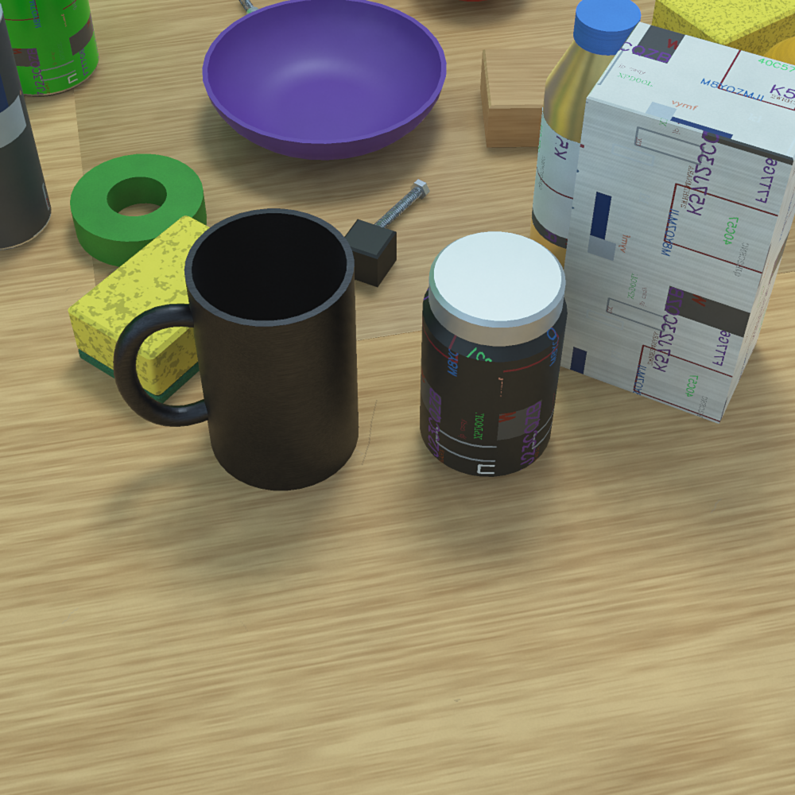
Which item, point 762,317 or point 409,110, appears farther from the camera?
point 409,110

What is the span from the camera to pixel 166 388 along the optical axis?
66.3 centimetres

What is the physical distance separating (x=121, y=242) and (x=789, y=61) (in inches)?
14.59

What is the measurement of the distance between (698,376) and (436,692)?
197 millimetres

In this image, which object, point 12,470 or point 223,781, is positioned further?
point 12,470

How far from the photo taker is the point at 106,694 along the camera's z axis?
1.856 ft

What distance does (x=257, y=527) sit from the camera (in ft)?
2.035

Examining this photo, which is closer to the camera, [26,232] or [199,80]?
[26,232]

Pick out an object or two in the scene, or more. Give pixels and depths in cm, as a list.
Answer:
- jar (491, 353): 57.2 cm
- bowl (324, 77): 83.1 cm

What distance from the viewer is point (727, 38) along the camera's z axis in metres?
0.807

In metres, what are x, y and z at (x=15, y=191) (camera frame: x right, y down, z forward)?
(-0.197, -0.106, 0.710)

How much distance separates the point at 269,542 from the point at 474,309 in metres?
0.143

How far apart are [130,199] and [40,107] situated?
108mm

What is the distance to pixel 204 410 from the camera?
62.6cm

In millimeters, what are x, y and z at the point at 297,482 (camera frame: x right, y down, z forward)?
(-46, 39, 630)

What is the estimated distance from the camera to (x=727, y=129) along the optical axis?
0.549m

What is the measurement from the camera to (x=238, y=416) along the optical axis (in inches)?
23.60

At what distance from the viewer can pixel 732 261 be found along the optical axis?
587mm
